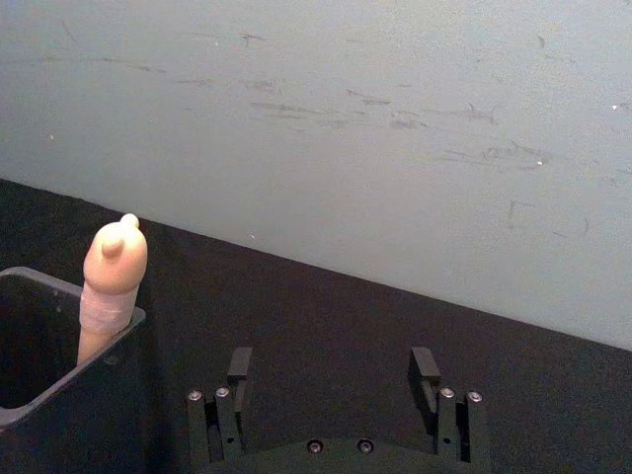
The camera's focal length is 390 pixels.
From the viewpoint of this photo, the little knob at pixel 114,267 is 12 centimeters away.
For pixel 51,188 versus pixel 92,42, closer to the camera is pixel 92,42.
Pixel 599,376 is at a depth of 33 centimeters.
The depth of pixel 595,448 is 27 centimeters.
